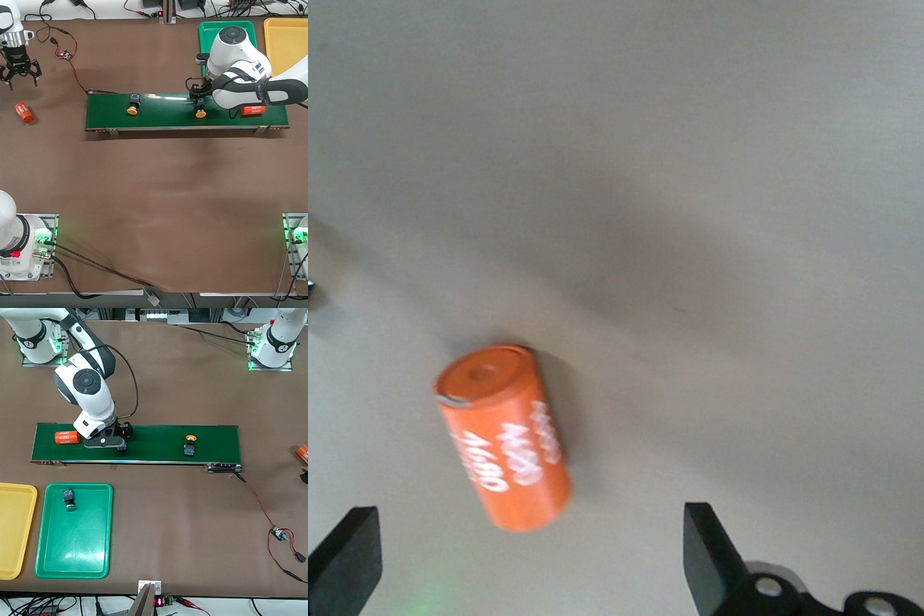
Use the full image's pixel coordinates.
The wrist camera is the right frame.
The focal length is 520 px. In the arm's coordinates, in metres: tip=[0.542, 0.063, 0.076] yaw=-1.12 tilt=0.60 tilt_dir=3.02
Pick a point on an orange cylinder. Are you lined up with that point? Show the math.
Orange cylinder: at (507, 435)
Going straight down, the gripper lands at: (609, 360)
Gap right in the image: about -0.034 m
Gap up in the image: about -0.021 m
Image right, in the arm's axes = (cos(yaw), sin(yaw)) = (cos(-1.12), sin(-1.12)) = (0.436, -0.900)
Image up, in the arm's axes = (-sin(yaw), cos(yaw)) = (0.900, 0.436)
Move = gap right * image right + gap up * image up = -0.034 * (0.436, -0.900) + (-0.021) * (0.900, 0.436) = (-0.034, 0.021) m
Target = tip + move = (0.542, 0.063) + (-0.034, 0.021) = (0.508, 0.084) m
Length of the move = sqrt((-0.034)^2 + 0.021^2) = 0.040 m
Lined up (within 0.02 m)? 0.040 >= 0.02, so no
